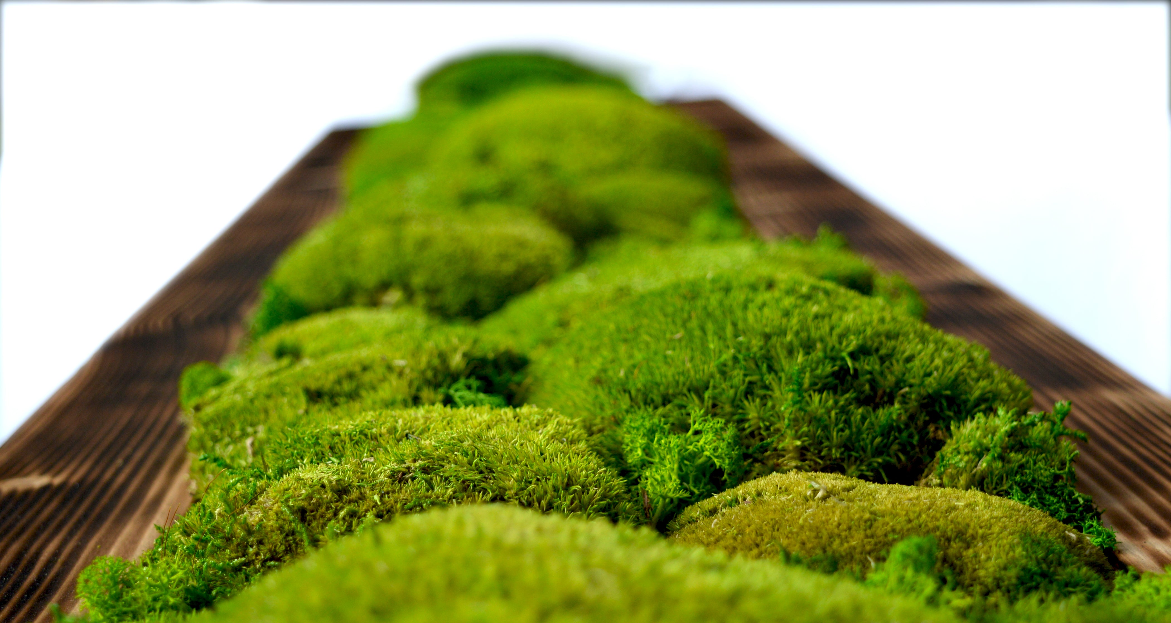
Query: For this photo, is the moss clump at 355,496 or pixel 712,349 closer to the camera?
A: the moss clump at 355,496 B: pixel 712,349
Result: A
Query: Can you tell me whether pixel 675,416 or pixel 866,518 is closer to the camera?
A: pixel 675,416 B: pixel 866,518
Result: B
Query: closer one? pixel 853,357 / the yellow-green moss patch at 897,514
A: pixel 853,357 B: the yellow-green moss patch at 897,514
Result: B
